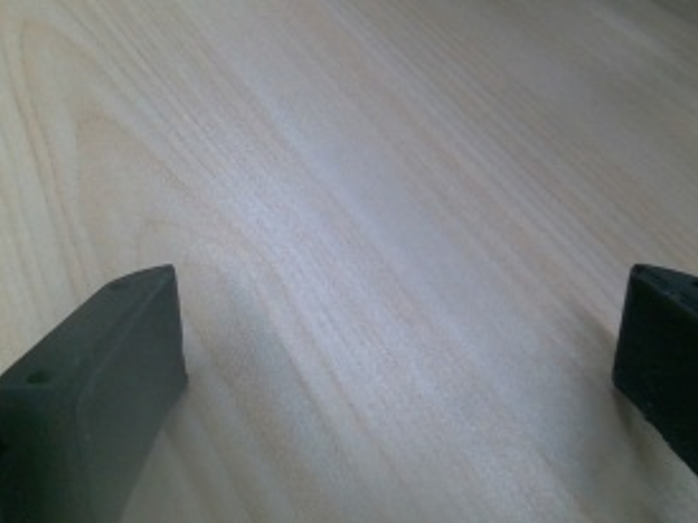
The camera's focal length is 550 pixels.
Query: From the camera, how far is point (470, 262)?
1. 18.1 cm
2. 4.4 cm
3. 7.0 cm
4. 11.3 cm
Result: 4
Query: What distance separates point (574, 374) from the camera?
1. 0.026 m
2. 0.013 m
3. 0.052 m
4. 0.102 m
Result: 4
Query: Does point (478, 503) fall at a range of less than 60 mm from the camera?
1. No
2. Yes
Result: 1
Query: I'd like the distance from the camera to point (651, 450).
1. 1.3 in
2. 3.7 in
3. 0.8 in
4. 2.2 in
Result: 2
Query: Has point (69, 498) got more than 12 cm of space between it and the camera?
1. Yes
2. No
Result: 2
